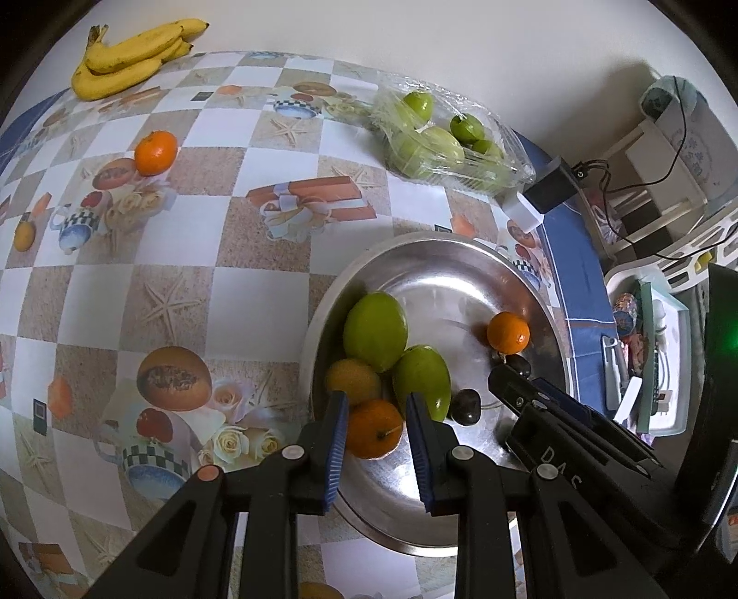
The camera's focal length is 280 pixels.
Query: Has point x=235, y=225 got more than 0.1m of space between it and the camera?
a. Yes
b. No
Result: a. Yes
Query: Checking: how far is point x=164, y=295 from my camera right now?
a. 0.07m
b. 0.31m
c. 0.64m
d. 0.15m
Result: d. 0.15m
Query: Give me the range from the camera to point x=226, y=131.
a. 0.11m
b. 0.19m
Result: b. 0.19m
